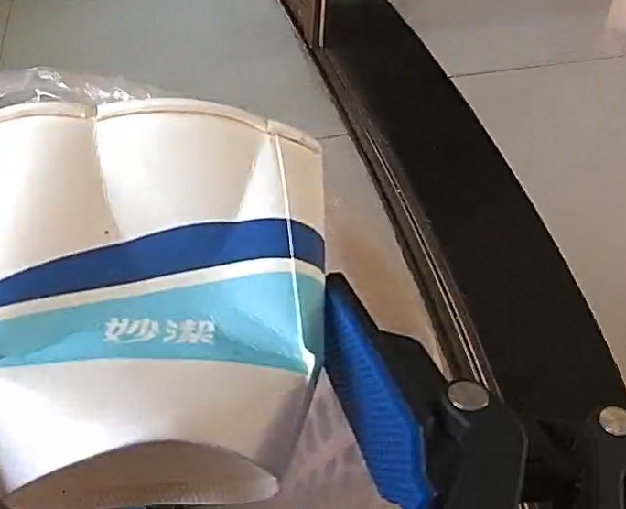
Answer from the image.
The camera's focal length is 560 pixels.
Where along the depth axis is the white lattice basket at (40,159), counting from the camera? No white lattice basket in this image.
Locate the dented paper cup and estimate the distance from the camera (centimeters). (129,294), 9.5 cm
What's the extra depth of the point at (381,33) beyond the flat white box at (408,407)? Not in this picture.
